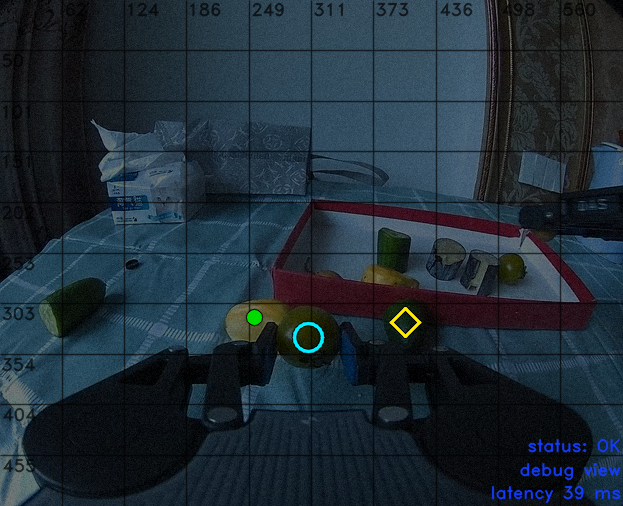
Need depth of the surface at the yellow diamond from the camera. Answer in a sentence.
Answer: The surface at the yellow diamond has a depth from the camera of 18.4 cm.
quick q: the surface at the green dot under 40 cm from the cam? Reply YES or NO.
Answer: YES
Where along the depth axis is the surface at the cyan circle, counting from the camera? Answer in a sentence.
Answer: Relative to the camera, the surface at the cyan circle sits at a depth of 13.2 cm.
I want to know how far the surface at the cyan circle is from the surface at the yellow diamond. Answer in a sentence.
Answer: The vector from the surface at the cyan circle to the surface at the yellow diamond has a length of 8.3 cm.
